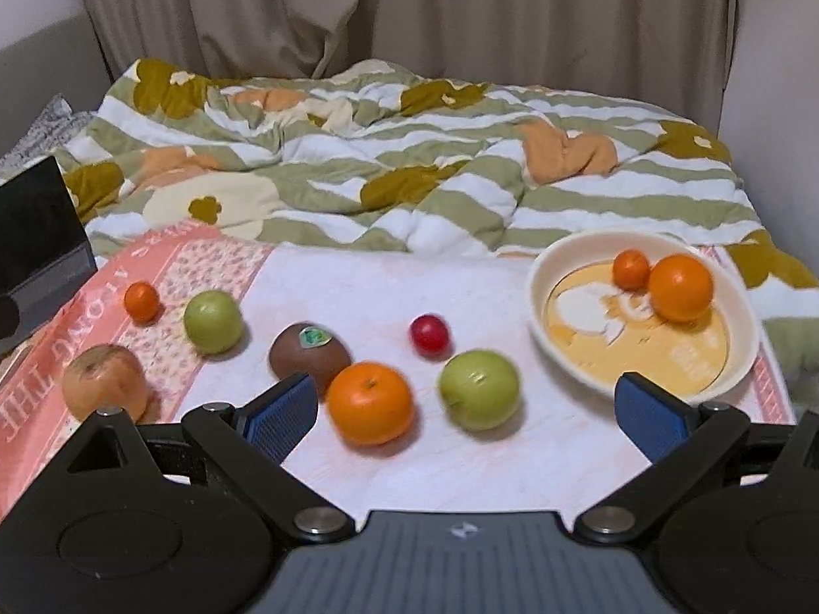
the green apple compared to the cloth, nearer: the green apple
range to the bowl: 0.363 m
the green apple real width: 0.052 m
